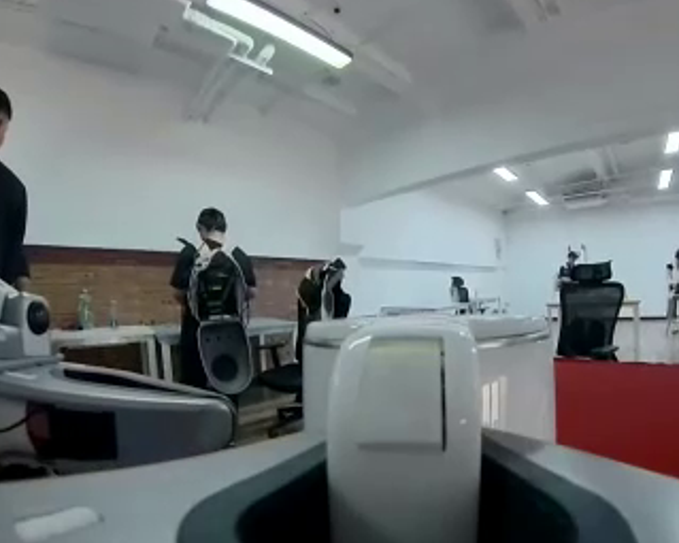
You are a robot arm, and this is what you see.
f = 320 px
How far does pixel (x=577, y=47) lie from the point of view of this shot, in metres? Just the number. 1.725
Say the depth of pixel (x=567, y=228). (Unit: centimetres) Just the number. 444.9
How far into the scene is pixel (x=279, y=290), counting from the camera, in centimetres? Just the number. 352.2
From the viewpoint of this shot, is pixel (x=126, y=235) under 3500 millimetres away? Yes.
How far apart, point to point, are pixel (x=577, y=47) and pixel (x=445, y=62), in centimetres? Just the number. 126.7
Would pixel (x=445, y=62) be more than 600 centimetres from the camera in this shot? No.
